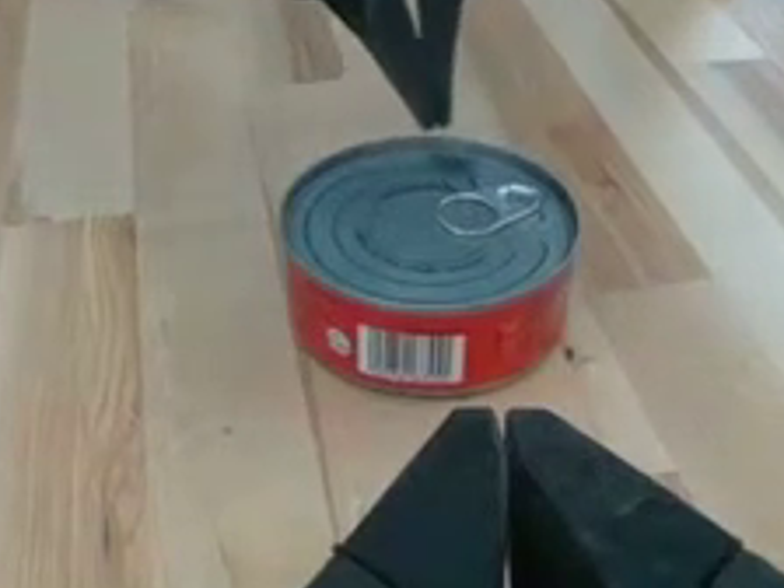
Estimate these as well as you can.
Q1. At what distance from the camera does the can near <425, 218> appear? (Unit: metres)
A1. 0.327 metres

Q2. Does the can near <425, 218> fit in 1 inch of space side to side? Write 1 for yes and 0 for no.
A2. 0

